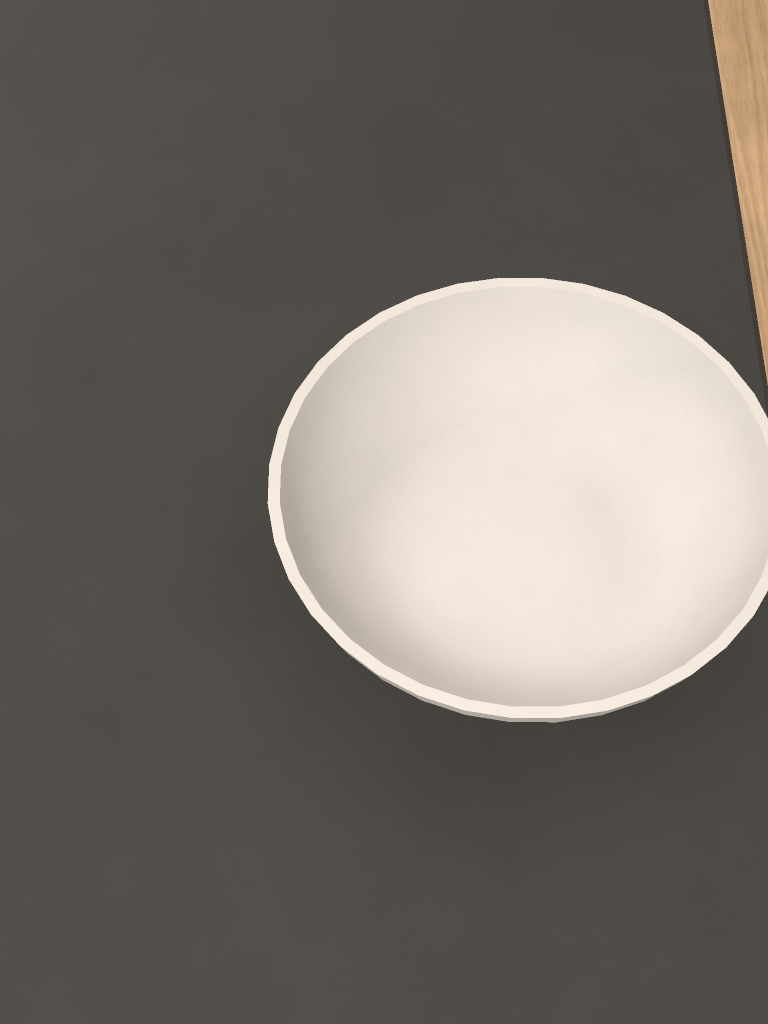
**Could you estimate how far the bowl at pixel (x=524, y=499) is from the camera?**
Depth: 57.2 centimetres.

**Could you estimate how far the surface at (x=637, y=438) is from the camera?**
Depth: 57.6 centimetres.

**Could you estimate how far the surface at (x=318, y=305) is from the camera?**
Depth: 61.1 centimetres.

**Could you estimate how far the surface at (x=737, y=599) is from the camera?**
Depth: 53.2 centimetres.

